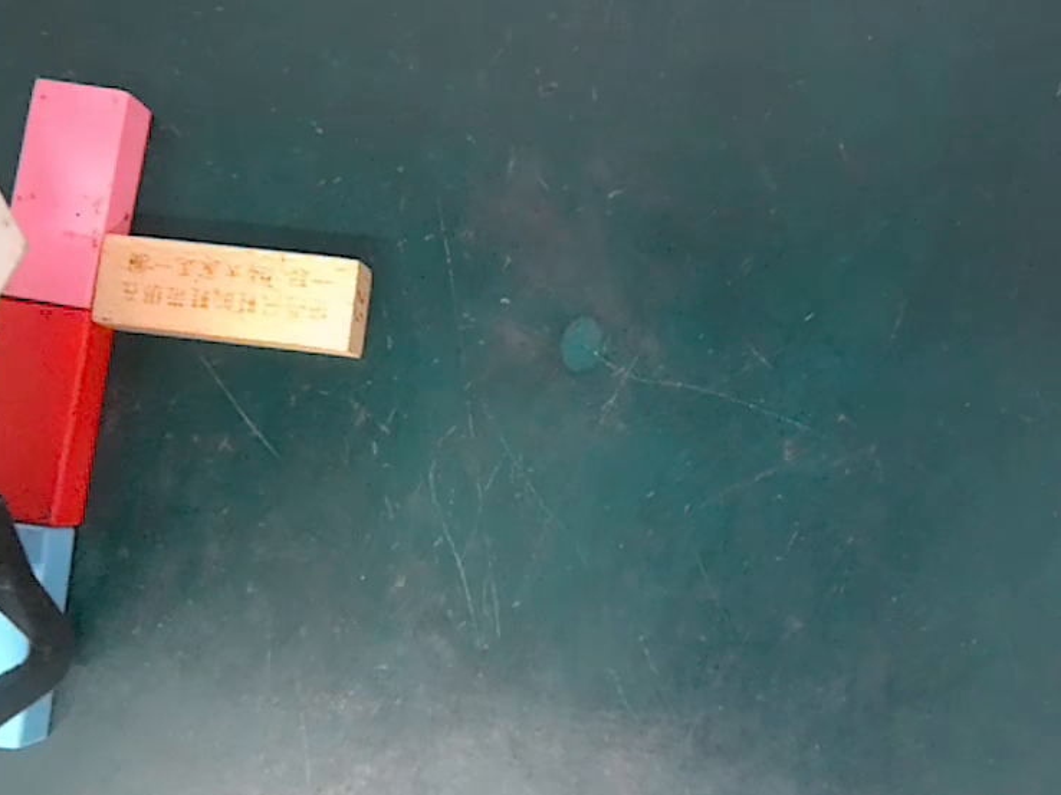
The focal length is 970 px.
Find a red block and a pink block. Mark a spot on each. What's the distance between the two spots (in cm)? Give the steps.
Red block: at (51, 354), depth ≈ 28.3 cm
Pink block: at (89, 127), depth ≈ 28.6 cm
Difference in the image plane ≈ 6.4 cm
Depth difference = 28.6 - 28.3 = 0.3 cm
Straight-line distance = sqrt(difference in the image plane^2 + depth difference^2) = sqrt(6.4^2 + 0.3^2) = 6.4 cm
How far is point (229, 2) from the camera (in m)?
0.302
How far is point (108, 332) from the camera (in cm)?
29.2
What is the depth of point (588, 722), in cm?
27.9
